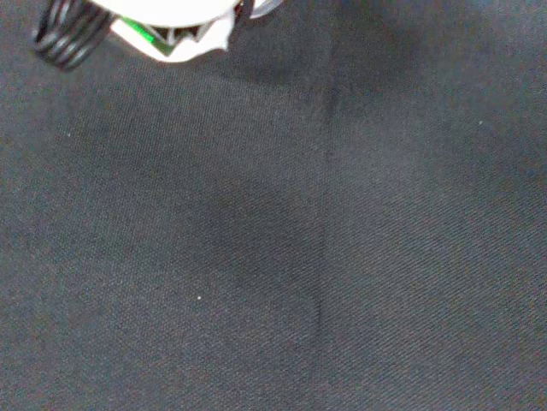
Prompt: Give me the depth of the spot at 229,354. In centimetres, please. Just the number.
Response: 13.3

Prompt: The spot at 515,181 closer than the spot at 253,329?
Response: Nope.

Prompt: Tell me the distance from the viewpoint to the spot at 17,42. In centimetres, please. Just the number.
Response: 15.7

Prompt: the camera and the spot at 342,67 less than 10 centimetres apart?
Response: Nope.

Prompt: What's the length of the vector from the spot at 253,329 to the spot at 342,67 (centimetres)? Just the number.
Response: 8.7

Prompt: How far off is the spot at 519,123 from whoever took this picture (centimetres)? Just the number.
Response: 16.7

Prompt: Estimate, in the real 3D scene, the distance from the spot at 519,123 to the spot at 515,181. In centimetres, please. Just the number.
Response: 2.1

